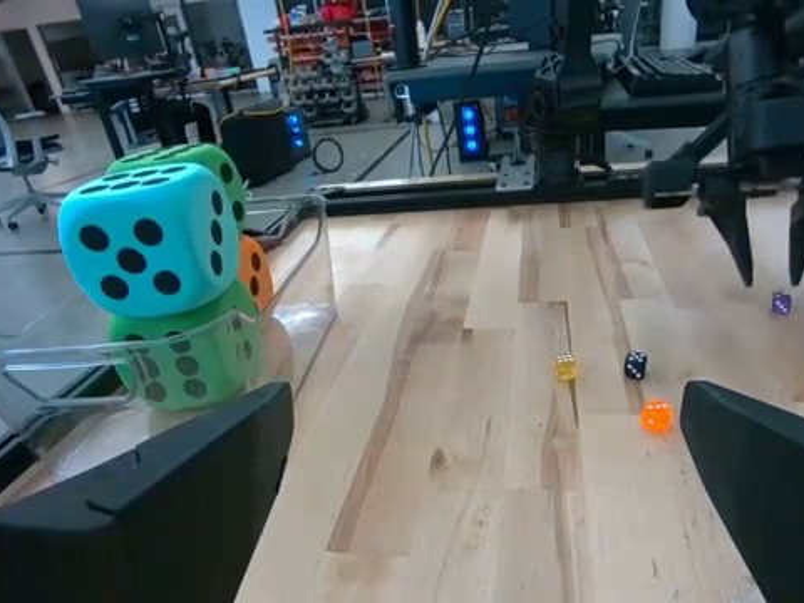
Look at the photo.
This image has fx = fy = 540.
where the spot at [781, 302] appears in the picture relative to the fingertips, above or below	above
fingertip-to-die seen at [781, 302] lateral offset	0.256 m to the right
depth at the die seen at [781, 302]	0.424 m
